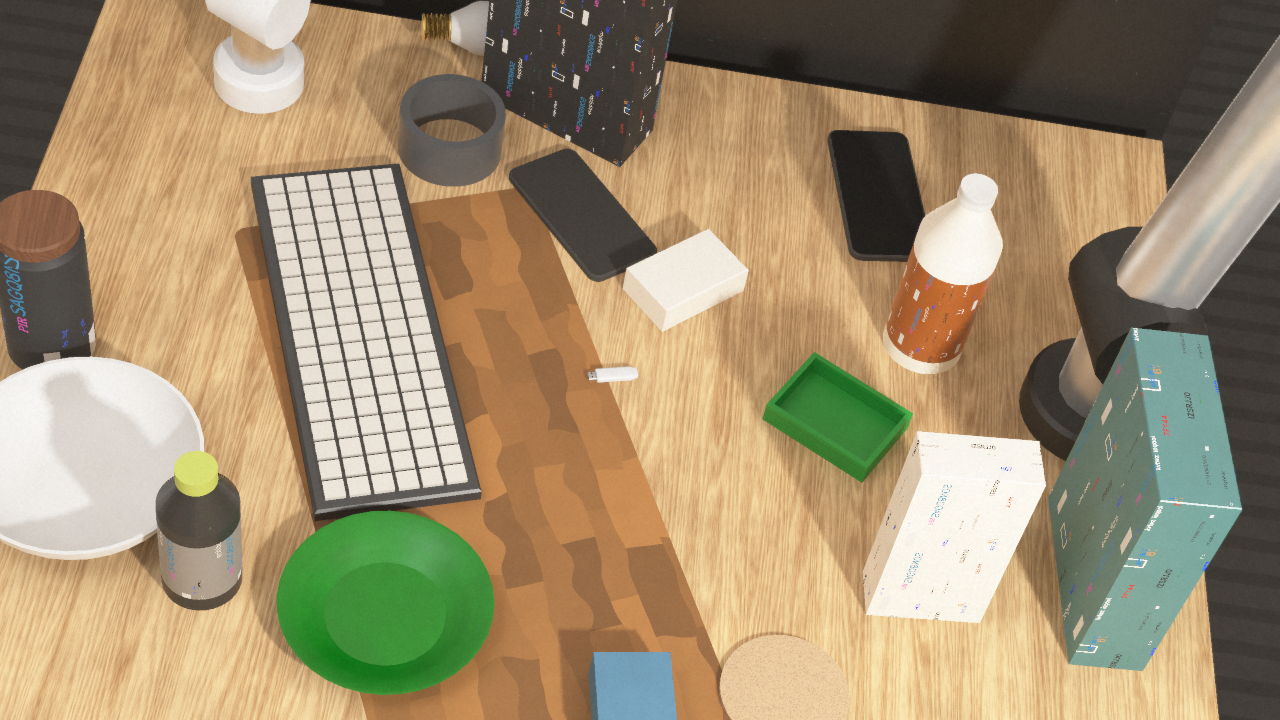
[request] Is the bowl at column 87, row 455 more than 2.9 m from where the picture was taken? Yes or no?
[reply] No.
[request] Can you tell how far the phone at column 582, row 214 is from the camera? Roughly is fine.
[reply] Roughly 1.8 m.
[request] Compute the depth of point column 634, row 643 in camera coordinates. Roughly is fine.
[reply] Roughly 1.6 m from the viewpoint.
